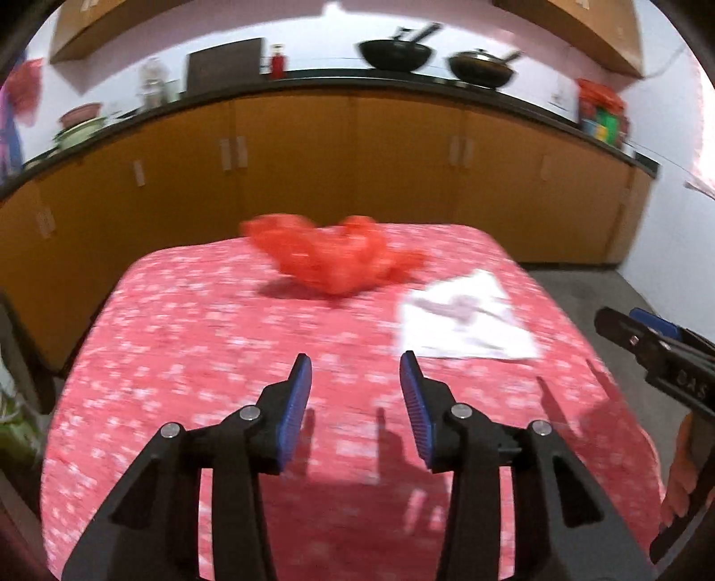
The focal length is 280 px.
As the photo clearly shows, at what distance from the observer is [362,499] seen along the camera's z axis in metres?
0.12

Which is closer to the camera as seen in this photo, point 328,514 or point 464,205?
point 328,514

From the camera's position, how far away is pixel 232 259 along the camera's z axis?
0.31 meters

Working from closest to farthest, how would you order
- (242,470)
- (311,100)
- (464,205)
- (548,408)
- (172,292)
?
(242,470) → (548,408) → (172,292) → (311,100) → (464,205)

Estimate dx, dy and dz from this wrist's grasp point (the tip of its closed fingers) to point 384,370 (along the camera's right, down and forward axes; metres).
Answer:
(0.021, 0.025, 0.071)

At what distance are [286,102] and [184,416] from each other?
2.770 feet

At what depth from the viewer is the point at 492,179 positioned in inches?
34.76

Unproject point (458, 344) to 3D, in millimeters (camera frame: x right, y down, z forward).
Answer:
(86, 46, 219)

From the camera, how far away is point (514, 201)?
94.5 cm

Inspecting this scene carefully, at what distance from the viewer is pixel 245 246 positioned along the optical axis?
1.093 feet

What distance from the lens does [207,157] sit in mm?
736

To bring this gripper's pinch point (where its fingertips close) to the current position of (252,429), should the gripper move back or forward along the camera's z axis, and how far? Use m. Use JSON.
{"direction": "back", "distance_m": 0.062}

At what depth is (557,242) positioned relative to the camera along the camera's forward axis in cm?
108.6

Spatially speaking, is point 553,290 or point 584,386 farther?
point 553,290

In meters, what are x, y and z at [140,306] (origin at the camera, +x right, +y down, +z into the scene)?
(-0.243, 0.018, 0.240)

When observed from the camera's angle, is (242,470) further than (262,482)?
No

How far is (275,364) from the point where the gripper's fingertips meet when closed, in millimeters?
97

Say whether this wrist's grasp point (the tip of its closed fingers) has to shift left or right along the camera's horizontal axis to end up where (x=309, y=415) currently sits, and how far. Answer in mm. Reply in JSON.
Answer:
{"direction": "left", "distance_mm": 31}

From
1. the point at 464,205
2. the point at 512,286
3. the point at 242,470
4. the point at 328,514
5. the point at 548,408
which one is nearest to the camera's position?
the point at 242,470

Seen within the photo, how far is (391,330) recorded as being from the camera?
0.23 metres

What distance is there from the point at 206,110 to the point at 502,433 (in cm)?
99.0

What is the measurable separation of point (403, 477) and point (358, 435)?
0.04 meters

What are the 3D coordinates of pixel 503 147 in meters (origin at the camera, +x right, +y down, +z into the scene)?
(0.536, -0.524, 0.806)

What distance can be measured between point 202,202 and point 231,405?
894 millimetres

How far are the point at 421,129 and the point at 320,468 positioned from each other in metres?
0.92

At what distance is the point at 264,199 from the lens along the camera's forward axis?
86.2cm

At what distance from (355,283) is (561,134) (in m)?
1.17
